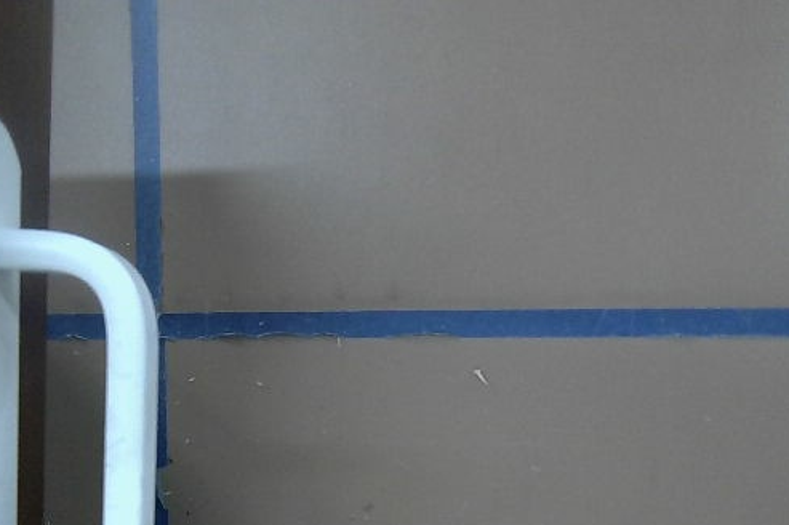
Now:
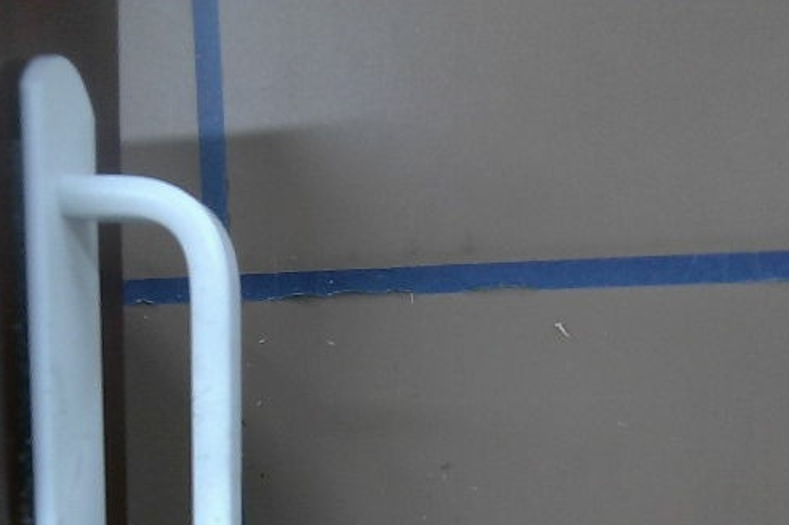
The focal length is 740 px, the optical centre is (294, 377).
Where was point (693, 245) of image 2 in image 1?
[603, 301]
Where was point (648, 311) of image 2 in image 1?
[562, 361]
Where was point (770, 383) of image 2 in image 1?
[673, 433]
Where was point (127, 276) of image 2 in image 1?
[54, 313]
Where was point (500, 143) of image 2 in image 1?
[425, 196]
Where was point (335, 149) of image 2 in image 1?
[267, 195]
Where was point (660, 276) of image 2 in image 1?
[572, 328]
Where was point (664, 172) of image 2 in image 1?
[577, 230]
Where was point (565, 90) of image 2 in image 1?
[487, 149]
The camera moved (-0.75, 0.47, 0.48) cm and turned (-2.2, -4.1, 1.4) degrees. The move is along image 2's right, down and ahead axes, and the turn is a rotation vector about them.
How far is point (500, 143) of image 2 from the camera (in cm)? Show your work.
Match in image 1: (425, 196)
Lens distortion: small
With the camera's turn undone = (425, 196) rotated by (2.2, 4.1, -1.4) degrees = (477, 159)
Shift in x = 477 - 500 = -23 px
Pixels from centre = 477 - 294 = 183 px
Depth = (focal length * move right - pixels from centre * move ahead) / shift = (740 * (-0.75) - 183 * 0.48) / (-23) = (-555 - 87.84) / (-23) = -642.84 / (-23) = 27.9 cm
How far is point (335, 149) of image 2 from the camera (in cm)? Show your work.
Match in image 1: (267, 195)
Lens distortion: small
With the camera's turn undone = (267, 195) rotated by (2.2, 4.1, -1.4) degrees = (315, 165)
Shift in x = 315 - 335 = -20 px
Pixels from centre = 315 - 294 = 21 px
Depth = (focal length * move right - pixels from centre * move ahead) / shift = (740 * (-0.75) - 21 * 0.48) / (-20) = (-555 - 10.08) / (-20) = -565.08 / (-20) = 28.3 cm
